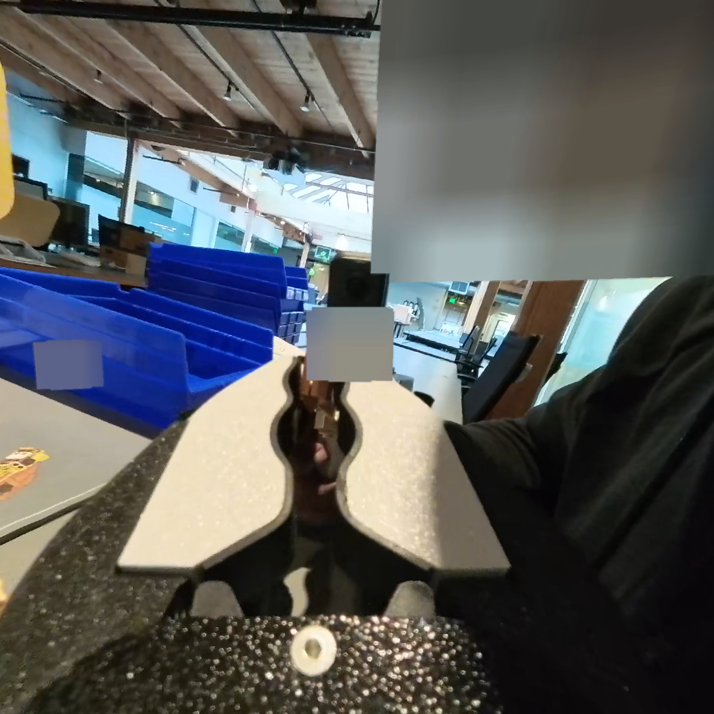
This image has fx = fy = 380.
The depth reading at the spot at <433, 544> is sixty-five millimetres.
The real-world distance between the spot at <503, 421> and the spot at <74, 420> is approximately four hundred twenty-six millimetres.
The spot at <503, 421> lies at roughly four hundred fifteen millimetres from the camera.
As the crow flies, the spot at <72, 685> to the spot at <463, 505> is sixty-five millimetres.
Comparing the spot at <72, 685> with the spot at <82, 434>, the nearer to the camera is the spot at <72, 685>.
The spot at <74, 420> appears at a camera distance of three hundred twenty-seven millimetres.
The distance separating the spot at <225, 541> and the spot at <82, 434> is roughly three hundred twenty-seven millimetres.
